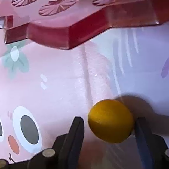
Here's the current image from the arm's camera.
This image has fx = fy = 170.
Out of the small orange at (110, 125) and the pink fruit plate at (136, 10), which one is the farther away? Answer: That's the small orange.
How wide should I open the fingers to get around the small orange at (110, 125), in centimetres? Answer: About 3.4 centimetres across.
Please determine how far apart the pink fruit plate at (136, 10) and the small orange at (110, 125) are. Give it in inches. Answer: ~3.1 inches
